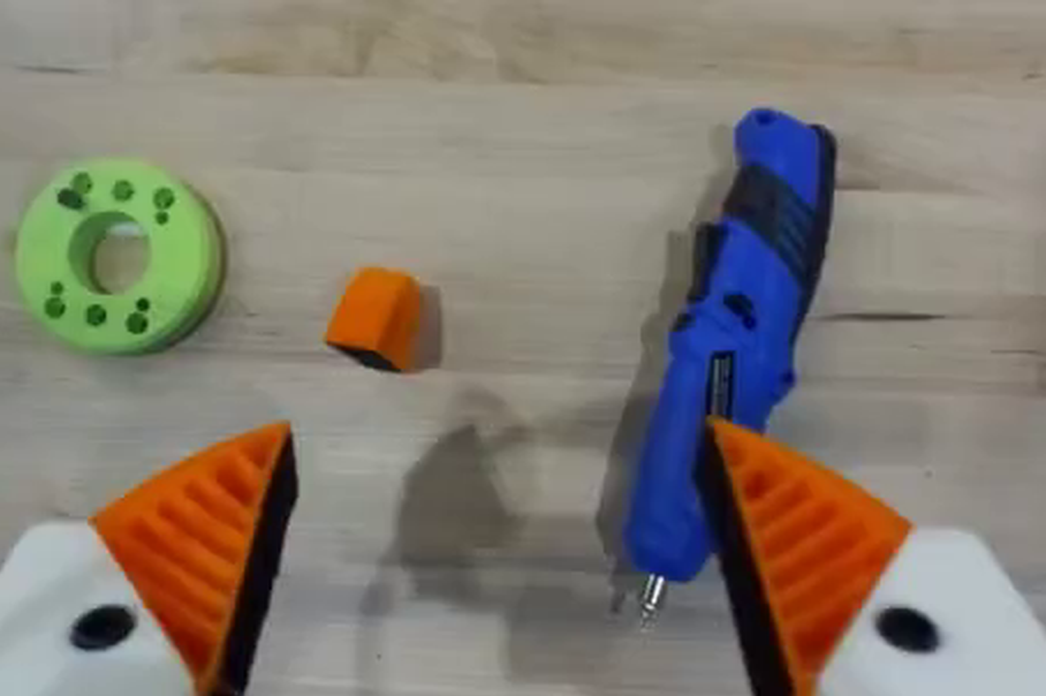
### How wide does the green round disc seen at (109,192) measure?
9.1 centimetres

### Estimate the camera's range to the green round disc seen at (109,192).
37.7 centimetres

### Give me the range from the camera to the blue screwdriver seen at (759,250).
34.9 centimetres

